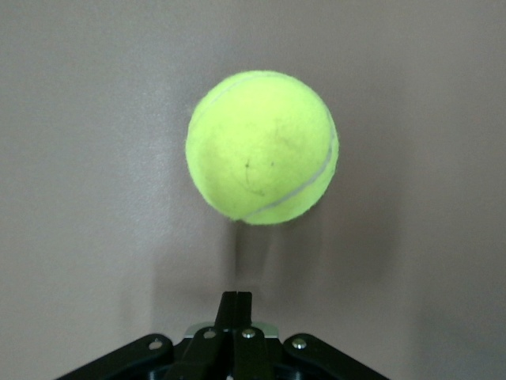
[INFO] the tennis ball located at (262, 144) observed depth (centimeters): 11
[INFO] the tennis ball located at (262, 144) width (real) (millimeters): 64
